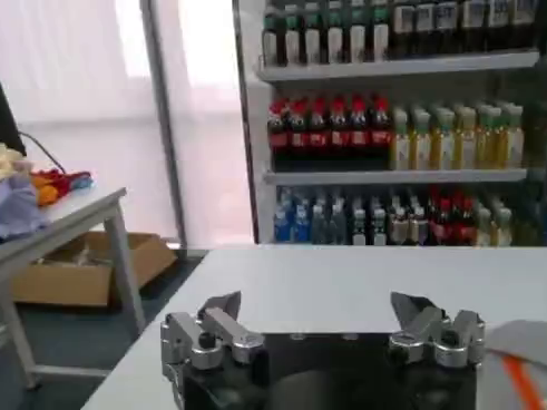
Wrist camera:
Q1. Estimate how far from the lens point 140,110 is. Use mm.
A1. 2040 mm.

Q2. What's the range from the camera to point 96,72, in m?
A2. 2.024 m.

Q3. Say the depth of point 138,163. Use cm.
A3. 214.7 cm.

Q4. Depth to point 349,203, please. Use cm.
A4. 144.3 cm.

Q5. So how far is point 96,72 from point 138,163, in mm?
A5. 516 mm.

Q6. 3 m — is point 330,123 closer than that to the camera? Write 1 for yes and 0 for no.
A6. 1

